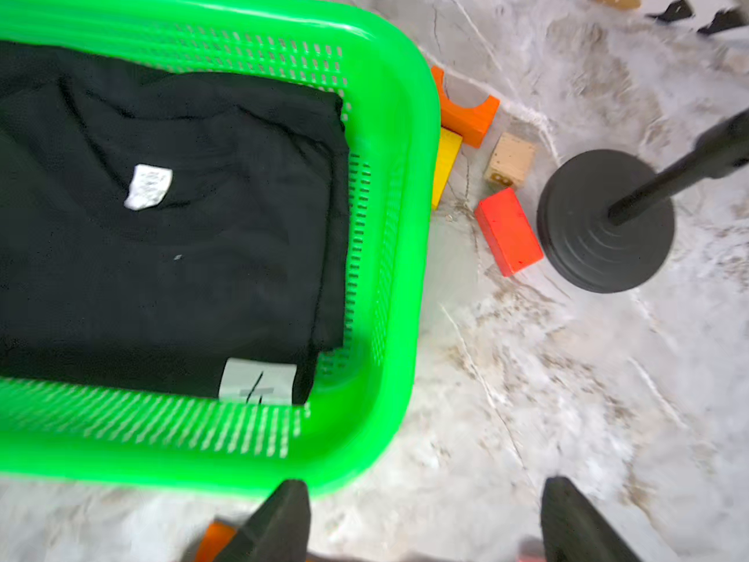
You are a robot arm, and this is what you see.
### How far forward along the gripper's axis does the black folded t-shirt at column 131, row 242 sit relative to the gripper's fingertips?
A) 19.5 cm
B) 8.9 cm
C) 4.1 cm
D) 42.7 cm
A) 19.5 cm

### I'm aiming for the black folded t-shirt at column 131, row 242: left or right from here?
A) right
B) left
B) left

